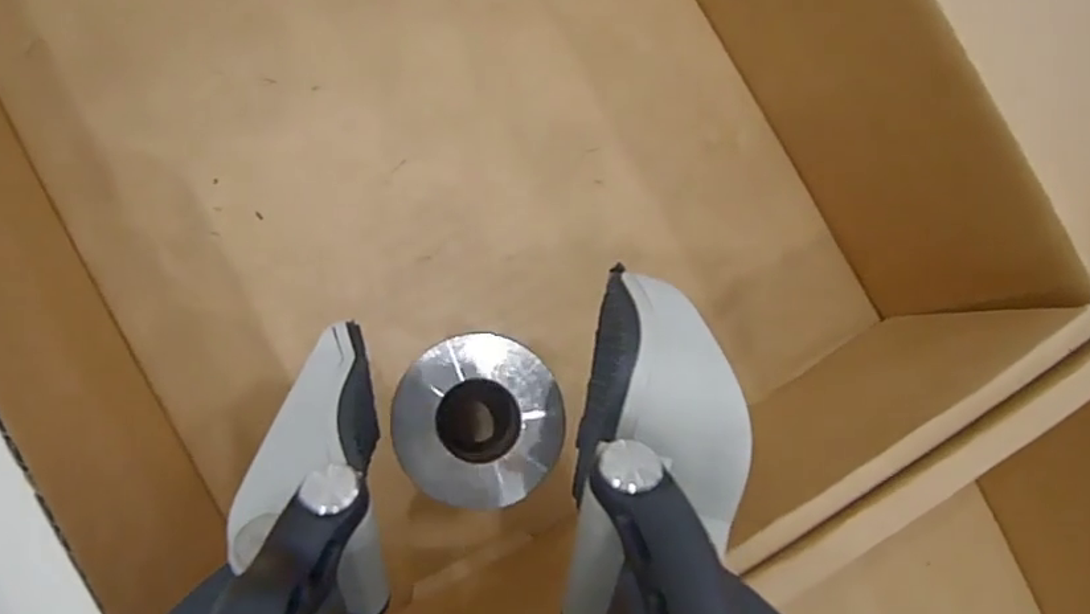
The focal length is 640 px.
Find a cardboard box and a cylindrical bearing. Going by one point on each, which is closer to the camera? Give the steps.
Cardboard box: at (230, 4), depth ≈ 18.5 cm
Cylindrical bearing: at (478, 408), depth ≈ 13.4 cm
Depths: 13.4 < 18.5
Answer: cylindrical bearing
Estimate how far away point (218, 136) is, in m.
0.182
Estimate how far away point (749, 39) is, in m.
0.183
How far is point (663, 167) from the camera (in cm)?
19.1
